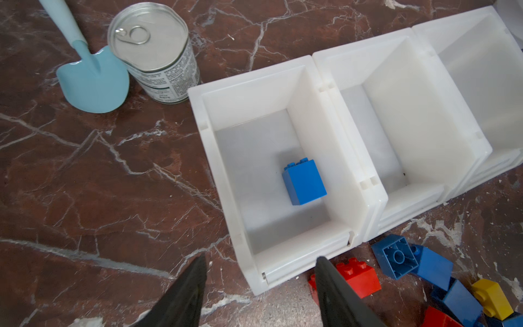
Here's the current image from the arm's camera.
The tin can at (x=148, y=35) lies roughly 9 inches from the fingertips.
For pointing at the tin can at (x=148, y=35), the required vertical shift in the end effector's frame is up.
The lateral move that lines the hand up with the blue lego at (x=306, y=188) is 2 inches right.
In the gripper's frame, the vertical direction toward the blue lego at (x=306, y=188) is down.
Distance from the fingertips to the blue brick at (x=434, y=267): 9 inches.
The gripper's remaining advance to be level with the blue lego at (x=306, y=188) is 4 inches.
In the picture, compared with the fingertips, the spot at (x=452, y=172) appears higher.
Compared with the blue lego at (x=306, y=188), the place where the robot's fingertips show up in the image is lower.
